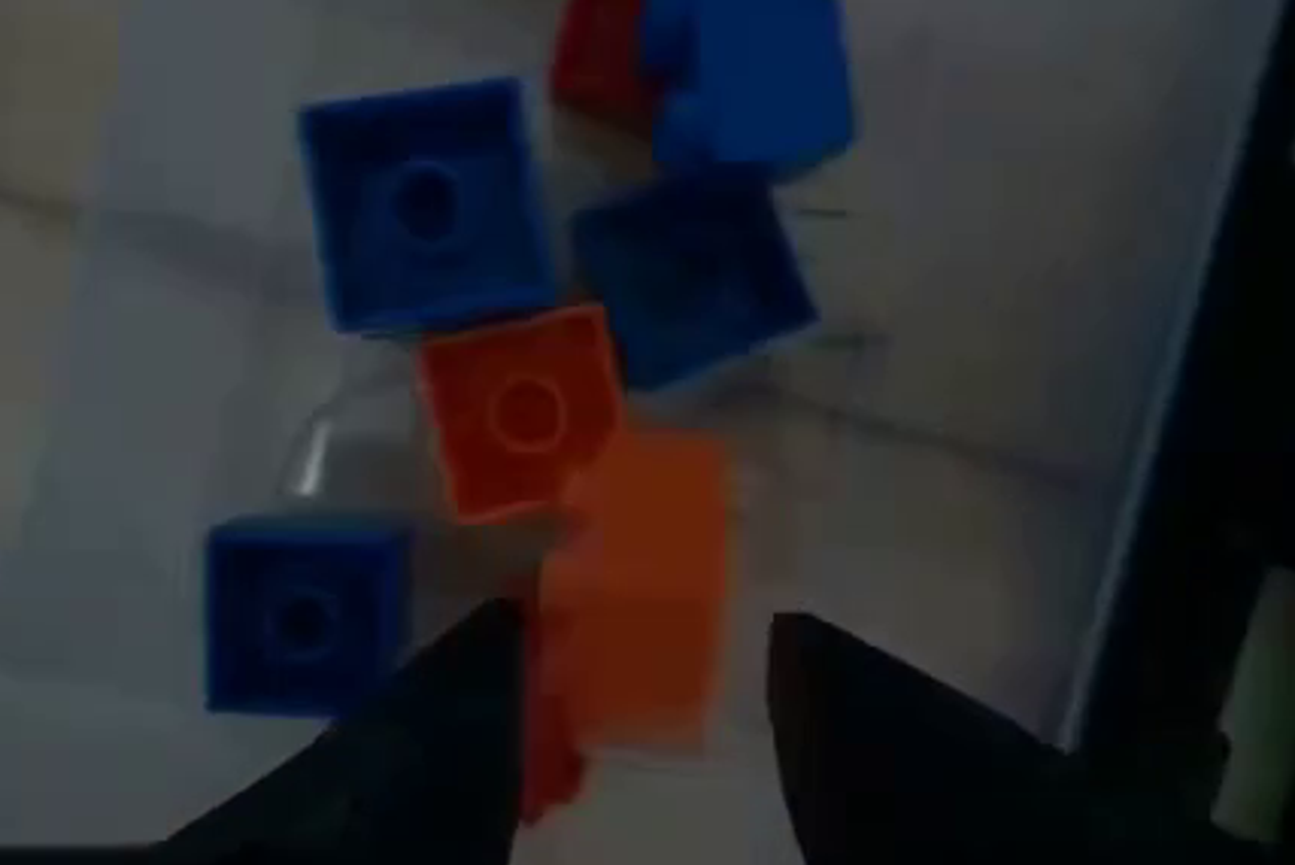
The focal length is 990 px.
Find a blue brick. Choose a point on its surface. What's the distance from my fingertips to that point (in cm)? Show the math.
Where the fingertips would meet: at (658, 639), depth: about 10.9 cm
Blue brick: at (417, 156), depth: about 14.4 cm
Forward = object depth - fingertip depth = 14.4 - 10.9 = 3.5 cm
Right of the fingertips: about -3.2 cm
Down from the fingertips: about -6.5 cm
Total distance = sqrt(forward^2 + right^2 + down^2) = sqrt(3.5^2 + (-3.2)^2 + (-6.5)^2) = 8.0 cm
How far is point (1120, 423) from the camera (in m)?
0.193
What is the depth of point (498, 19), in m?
0.184
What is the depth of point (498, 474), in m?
0.165
